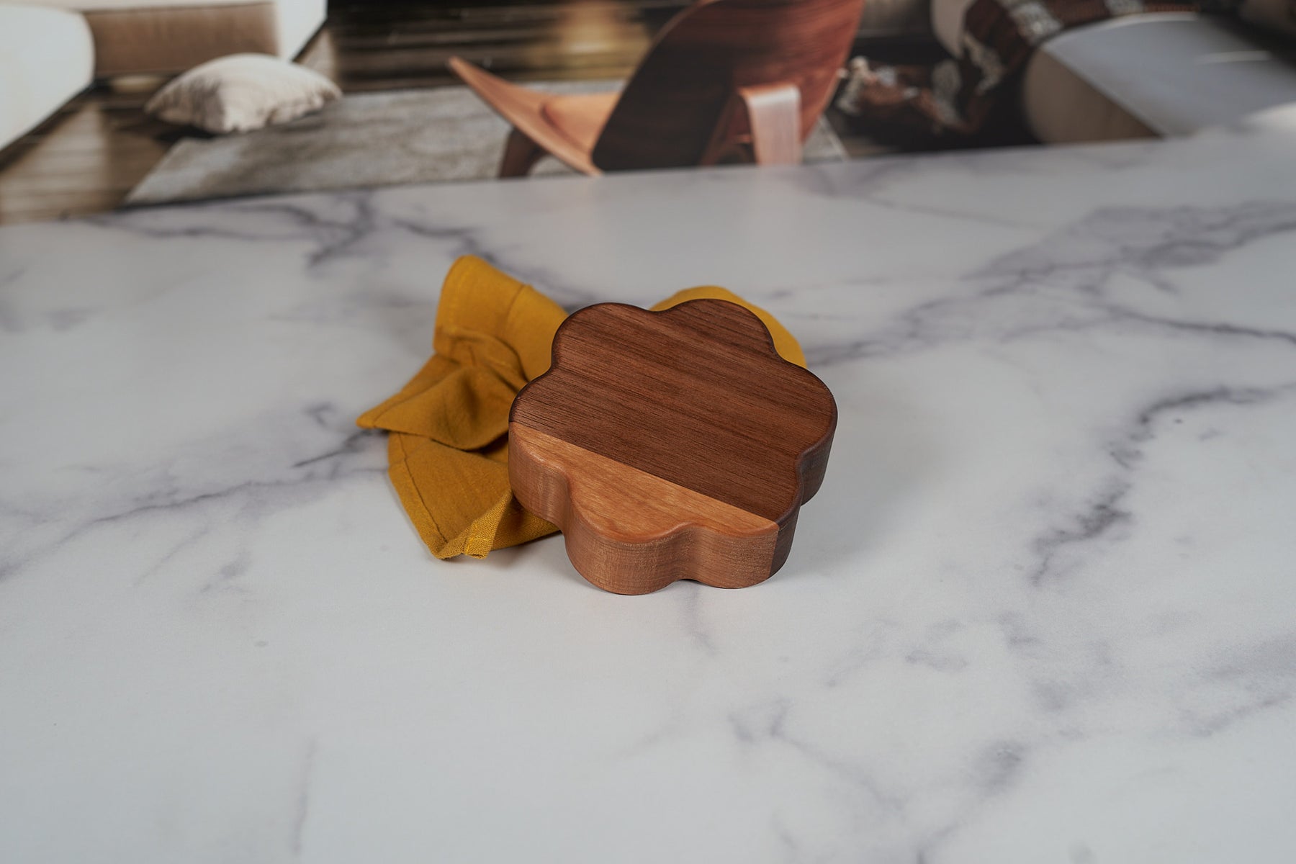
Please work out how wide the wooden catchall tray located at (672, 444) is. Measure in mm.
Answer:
Just about 131 mm.
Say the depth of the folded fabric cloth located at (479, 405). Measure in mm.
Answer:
I'd estimate 697 mm.
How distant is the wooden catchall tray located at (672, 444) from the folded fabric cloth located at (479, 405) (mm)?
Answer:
120 mm or so.
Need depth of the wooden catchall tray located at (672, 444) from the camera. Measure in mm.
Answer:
617 mm, roughly.
